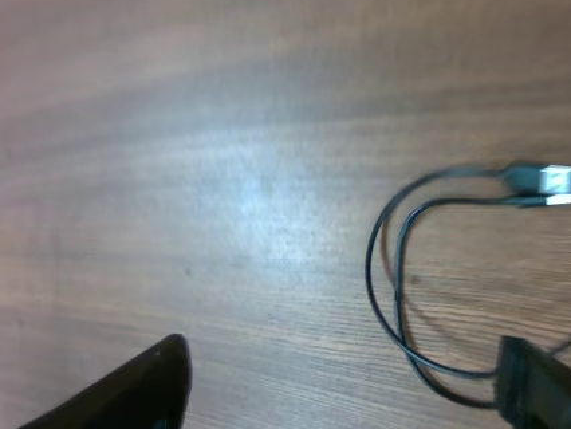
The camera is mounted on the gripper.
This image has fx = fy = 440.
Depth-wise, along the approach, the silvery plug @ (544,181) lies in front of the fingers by 0.133 m.
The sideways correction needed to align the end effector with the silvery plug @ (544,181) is 0.098 m to the right.
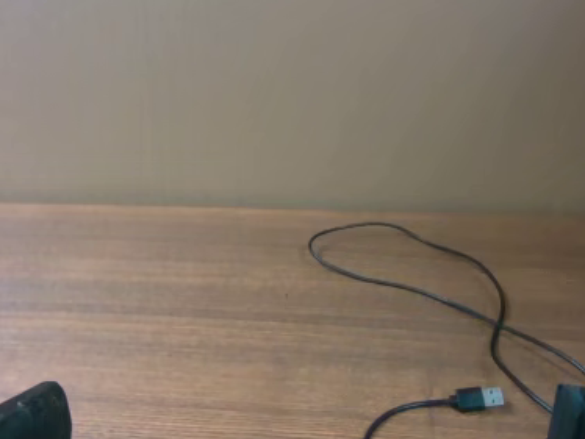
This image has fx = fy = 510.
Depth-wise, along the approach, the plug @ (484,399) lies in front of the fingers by 0.187 m.
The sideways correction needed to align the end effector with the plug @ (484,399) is 0.110 m to the right.
